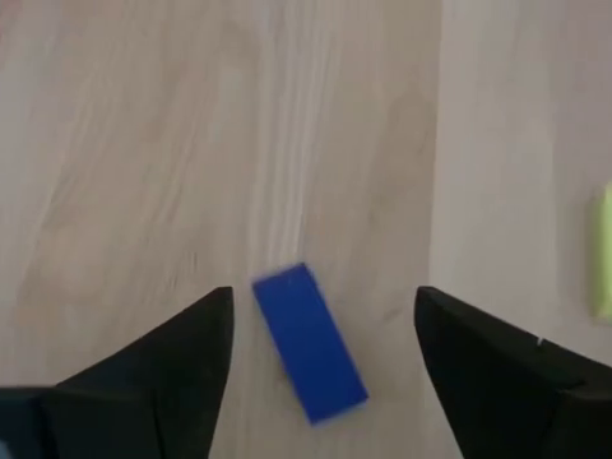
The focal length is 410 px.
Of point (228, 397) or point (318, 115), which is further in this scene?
point (318, 115)

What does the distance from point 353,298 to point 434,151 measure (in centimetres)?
6.9

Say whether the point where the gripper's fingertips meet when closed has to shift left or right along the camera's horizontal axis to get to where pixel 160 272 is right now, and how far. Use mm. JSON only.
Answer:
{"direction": "left", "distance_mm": 56}

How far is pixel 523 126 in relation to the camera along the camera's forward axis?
0.175 m

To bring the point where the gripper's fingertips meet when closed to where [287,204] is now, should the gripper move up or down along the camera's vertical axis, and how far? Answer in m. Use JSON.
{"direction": "up", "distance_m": 0.028}

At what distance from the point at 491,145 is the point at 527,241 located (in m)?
0.041

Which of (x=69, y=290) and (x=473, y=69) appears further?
(x=473, y=69)

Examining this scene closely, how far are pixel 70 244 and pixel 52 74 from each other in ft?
0.248

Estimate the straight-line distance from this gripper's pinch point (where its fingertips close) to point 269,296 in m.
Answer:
0.036

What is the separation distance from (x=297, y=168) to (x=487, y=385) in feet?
0.346

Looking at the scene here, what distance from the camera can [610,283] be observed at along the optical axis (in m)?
0.150

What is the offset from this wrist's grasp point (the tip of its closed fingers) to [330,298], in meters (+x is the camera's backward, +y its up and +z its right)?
(-0.036, -0.005, 0.004)

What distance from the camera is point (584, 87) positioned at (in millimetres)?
184

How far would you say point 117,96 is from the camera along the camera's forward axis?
164 mm

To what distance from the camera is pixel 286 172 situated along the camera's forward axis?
0.160 meters

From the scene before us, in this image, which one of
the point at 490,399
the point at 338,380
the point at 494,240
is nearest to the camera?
the point at 490,399

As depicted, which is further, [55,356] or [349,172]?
[349,172]

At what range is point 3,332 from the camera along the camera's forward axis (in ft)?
0.435

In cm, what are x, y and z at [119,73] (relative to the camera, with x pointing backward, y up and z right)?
(-16.8, 6.5, -7.8)

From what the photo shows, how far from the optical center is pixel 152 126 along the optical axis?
161 mm

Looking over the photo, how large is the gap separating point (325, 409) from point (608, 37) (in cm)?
20.5

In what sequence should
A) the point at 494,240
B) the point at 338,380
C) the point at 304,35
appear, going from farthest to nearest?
the point at 304,35
the point at 494,240
the point at 338,380

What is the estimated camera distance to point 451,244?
15.6 cm

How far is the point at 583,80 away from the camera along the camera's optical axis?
0.185m

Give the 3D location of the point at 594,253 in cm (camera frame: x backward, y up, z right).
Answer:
(-15.8, -0.9, 10.7)

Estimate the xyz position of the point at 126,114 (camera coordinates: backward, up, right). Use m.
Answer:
(-0.162, 0.046, -0.072)
